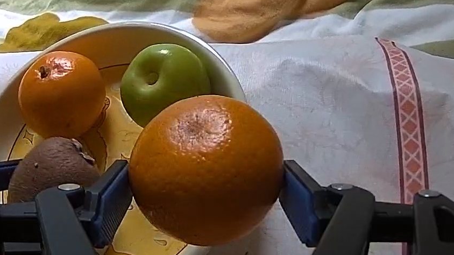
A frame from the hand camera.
Advising a photographer using on-camera flash on two matching objects: which risks being underexposed, the orange @ <206, 163> or the green apple?
the green apple
Does the green apple fail to be nearer the camera than the orange @ <206, 163>?
yes
